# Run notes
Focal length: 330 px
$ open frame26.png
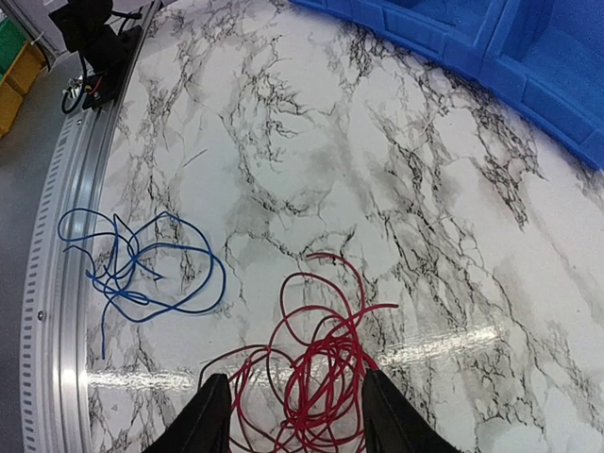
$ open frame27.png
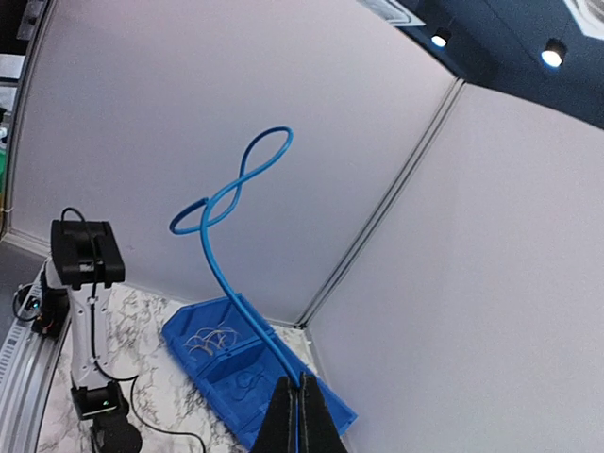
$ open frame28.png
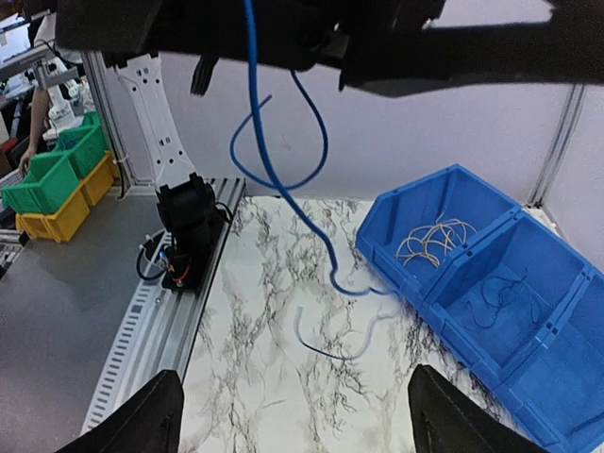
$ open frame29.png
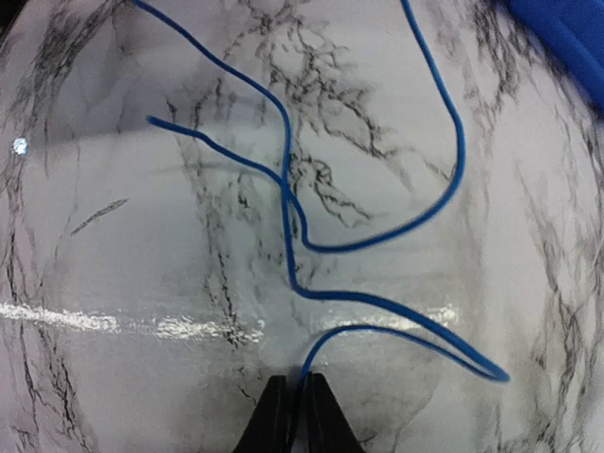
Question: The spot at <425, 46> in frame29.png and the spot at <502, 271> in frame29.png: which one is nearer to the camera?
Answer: The spot at <502, 271> in frame29.png

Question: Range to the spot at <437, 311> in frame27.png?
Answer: About 67.9 cm

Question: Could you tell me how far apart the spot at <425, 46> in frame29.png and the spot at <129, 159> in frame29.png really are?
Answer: About 13.8 cm

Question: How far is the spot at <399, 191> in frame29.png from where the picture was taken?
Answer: About 11.1 cm

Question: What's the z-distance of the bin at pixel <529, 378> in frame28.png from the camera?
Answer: About 33.9 cm

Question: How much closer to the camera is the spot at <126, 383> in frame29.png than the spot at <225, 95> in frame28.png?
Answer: 51.7 cm

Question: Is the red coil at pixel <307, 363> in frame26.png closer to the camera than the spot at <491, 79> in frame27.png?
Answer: Yes

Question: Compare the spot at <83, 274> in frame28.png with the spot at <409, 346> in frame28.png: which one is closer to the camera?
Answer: The spot at <409, 346> in frame28.png

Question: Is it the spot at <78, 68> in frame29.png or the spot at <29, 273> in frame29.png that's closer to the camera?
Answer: The spot at <29, 273> in frame29.png

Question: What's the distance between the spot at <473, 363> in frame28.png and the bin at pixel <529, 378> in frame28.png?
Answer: About 11.4 cm

